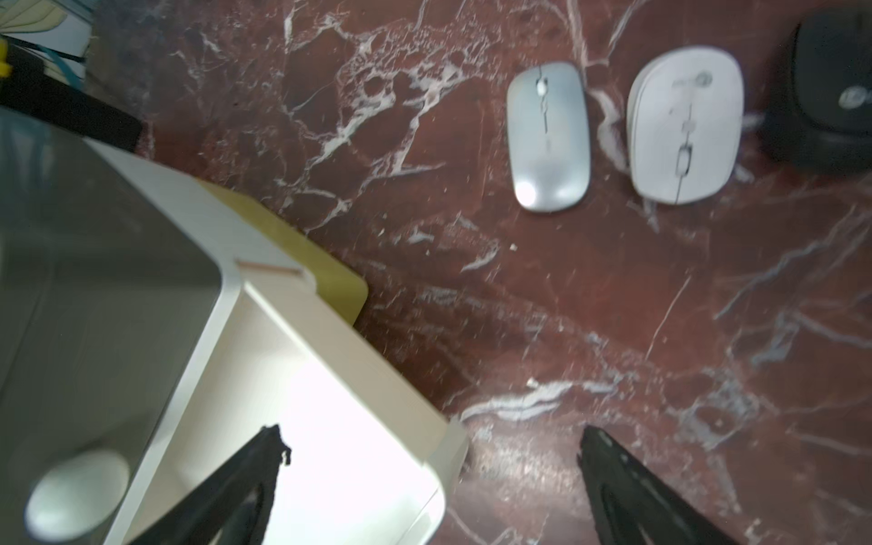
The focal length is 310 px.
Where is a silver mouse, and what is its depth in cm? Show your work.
Position in the image: (546, 110)
Edges: (542, 65), (555, 210)
Apparent size = sqrt((555 - 542)^2 + (210 - 65)^2) = 146 px
Actual size: about 10.8 cm
Distance from the camera = focal length * actual size / apparent size = 310 * 10.8 / 146 = 22.9 cm
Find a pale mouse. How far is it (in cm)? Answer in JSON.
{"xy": [686, 103], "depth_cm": 19.4}
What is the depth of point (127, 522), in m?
0.177
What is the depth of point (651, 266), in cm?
21.8
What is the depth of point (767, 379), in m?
0.191
